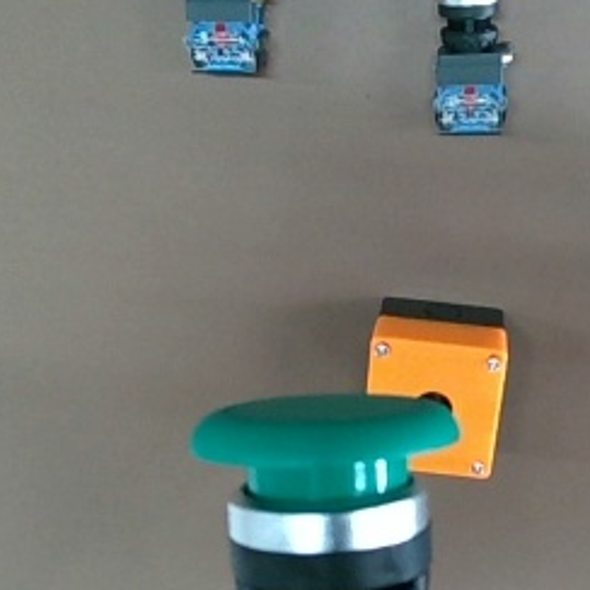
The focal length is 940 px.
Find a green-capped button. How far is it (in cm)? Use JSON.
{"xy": [339, 450], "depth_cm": 13.3}
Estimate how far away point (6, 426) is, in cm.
59.5
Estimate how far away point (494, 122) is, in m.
0.466
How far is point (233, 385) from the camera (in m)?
0.571
